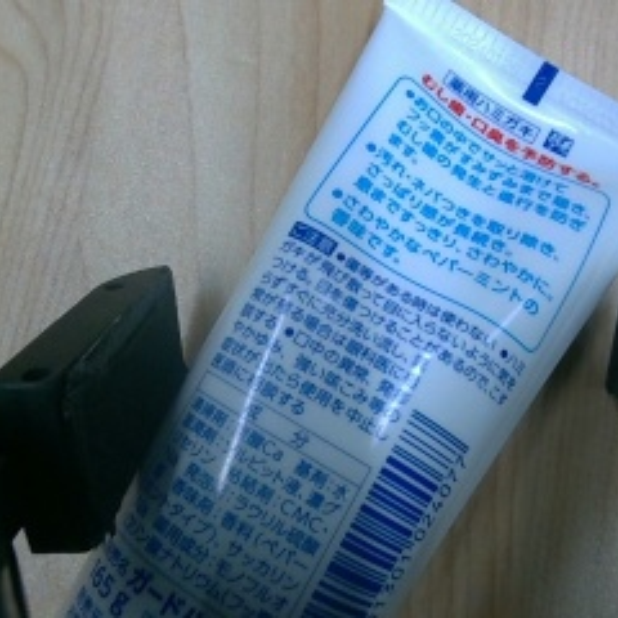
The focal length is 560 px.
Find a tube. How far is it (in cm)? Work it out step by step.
Location: (485, 186)
Endpoints: (234, 294), (507, 439)
Apparent size = √((507 - 234)² + (439 - 294)²) = 309 px
Real size ≈ 5.0 cm
Distance = focal length · real size / apparent size = 560 · 5.0 / 309 = 9.1 cm
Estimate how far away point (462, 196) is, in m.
0.092
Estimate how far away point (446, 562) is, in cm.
10.0
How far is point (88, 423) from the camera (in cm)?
6.5
